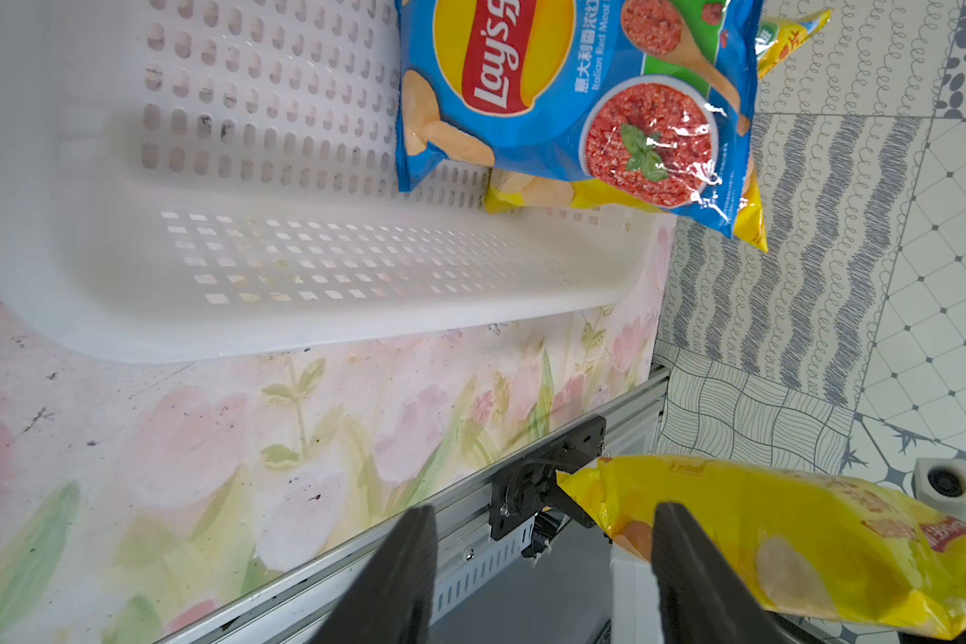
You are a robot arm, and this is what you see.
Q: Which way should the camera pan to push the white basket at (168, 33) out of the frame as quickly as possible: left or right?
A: Right.
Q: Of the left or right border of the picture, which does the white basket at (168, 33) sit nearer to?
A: Left.
